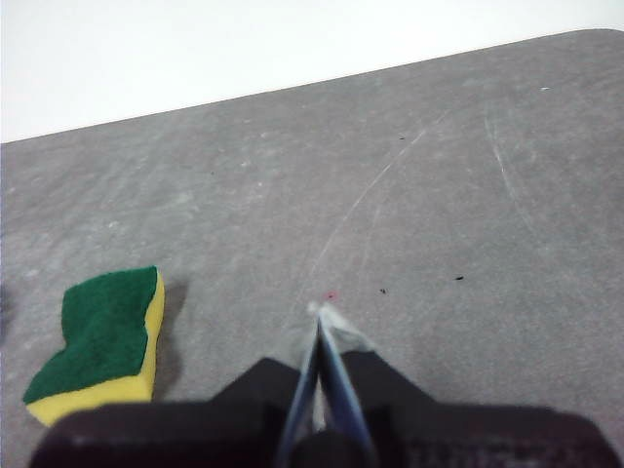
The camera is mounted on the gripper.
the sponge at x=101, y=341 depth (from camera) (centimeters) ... 26.7
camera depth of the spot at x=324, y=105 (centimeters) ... 64.4
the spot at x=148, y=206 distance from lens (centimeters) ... 48.1
